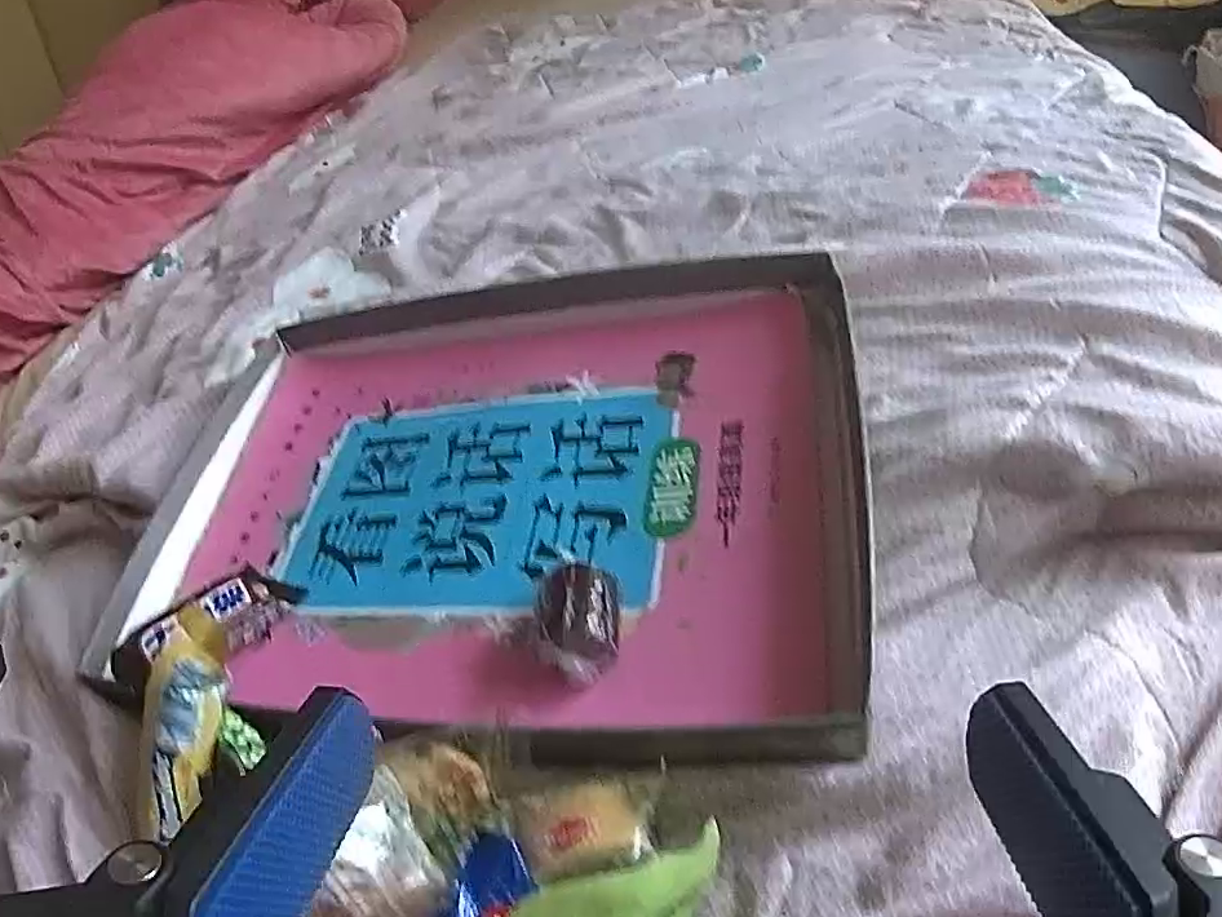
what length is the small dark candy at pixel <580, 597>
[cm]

~3.7 centimeters

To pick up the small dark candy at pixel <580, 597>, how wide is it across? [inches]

~1.0 inches

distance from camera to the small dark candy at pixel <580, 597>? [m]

~0.242 meters

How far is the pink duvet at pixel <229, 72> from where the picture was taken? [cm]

~68.5 centimeters

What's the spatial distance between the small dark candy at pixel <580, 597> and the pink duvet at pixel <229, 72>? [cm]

~79.4 centimeters

